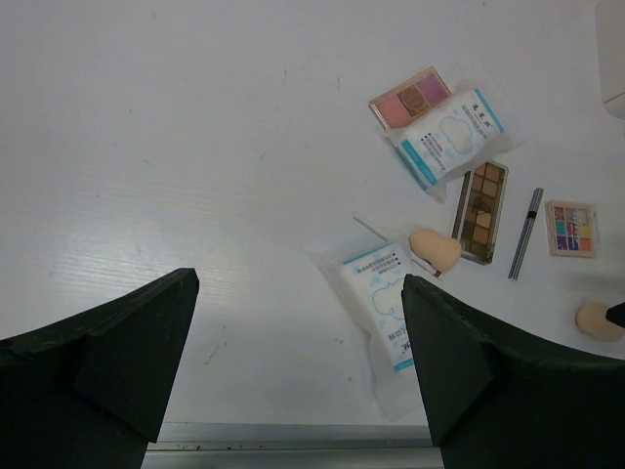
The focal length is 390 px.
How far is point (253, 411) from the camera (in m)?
0.367
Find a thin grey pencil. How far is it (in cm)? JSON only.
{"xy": [537, 197], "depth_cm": 48.8}
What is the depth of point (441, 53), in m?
0.496
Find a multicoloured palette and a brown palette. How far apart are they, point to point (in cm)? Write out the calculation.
Multicoloured palette: pixel (571, 227), depth ≈ 49.5 cm
Brown palette: pixel (476, 224), depth ≈ 45.8 cm
Difference in the image plane ≈ 14.2 cm
Depth difference = 49.5 - 45.8 = 3.7 cm
Total distance = √(difference in the image plane² + depth difference²) = √(14.2² + 3.7²) = 14.7 cm
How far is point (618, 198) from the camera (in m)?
0.525
